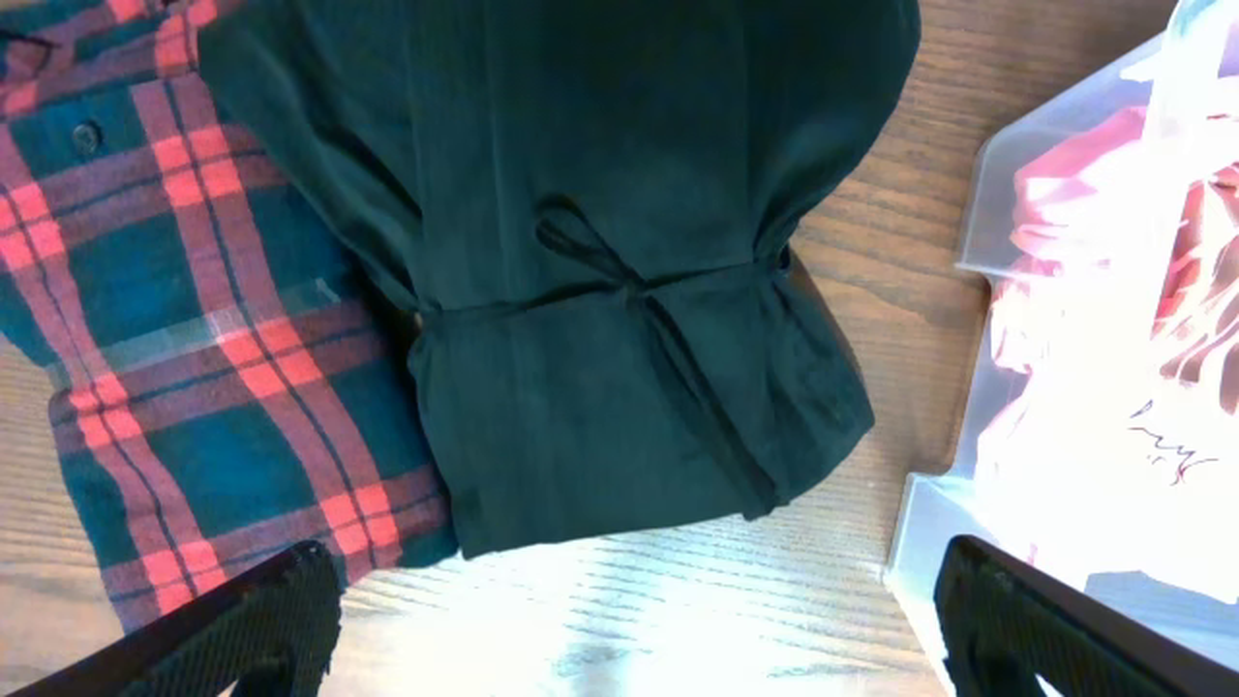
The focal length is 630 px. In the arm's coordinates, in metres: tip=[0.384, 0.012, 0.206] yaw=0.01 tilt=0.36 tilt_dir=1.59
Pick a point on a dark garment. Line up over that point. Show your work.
Dark garment: pixel (620, 291)
Going straight down, the gripper lands at: (623, 392)
Offset right in the image ≈ -0.001 m
Offset up in the image ≈ 0.042 m
Image right, in the arm's axes = (cos(yaw), sin(yaw)) = (cos(0.01), sin(0.01)) = (1.000, 0.010)
Image up, in the arm's axes = (-sin(yaw), cos(yaw)) = (-0.010, 1.000)
Move = offset right × image right + offset up × image up = -0.001 × (1.000, 0.010) + 0.042 × (-0.010, 1.000) = (-0.001, 0.042) m
New position = tip + move = (0.384, 0.012) + (-0.001, 0.042) = (0.383, 0.054) m
Length of the move = √((-0.001)² + 0.042²) = 0.042 m
Lined up to begin with (within 0.02 m)? 0.042 ≥ 0.02, so no
